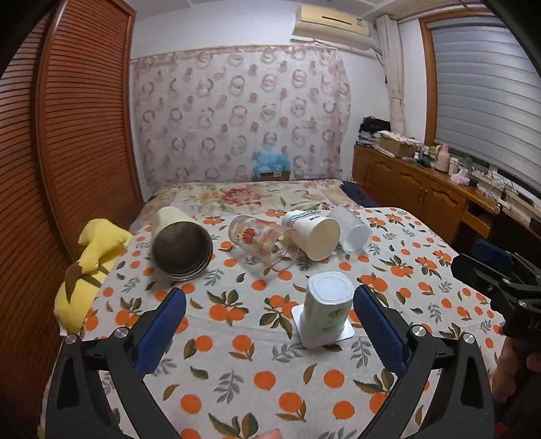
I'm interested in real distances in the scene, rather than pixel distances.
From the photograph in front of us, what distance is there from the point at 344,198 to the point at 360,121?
1.399 metres

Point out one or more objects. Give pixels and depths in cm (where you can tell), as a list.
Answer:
- wooden wardrobe (67,135)
- translucent plastic cup (351,229): 31.5 cm
- orange-print tablecloth (236,354): 18.7 cm
- small green-and-white cup (325,308): 16.6 cm
- metal-lined cream mug (179,244): 31.3 cm
- clear printed glass (260,239)

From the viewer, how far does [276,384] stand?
158 millimetres

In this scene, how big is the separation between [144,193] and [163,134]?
721mm

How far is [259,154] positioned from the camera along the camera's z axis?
82.88 inches

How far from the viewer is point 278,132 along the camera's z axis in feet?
6.621

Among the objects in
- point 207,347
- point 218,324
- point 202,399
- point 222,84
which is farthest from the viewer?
point 222,84

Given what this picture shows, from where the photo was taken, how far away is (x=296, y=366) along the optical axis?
175 mm

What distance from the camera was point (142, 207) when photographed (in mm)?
1140

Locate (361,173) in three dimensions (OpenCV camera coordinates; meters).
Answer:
(1.023, -0.634, 2.121)

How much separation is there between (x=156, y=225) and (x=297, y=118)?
2.096m

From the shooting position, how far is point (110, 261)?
0.457 m

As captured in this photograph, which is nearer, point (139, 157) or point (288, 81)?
point (288, 81)

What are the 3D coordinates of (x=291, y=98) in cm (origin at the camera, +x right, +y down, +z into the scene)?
(21.1, -136.6, 183.9)

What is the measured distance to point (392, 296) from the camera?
0.247m

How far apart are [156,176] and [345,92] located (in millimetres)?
2296

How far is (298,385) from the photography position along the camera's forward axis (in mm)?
157

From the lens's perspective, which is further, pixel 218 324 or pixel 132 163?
pixel 132 163
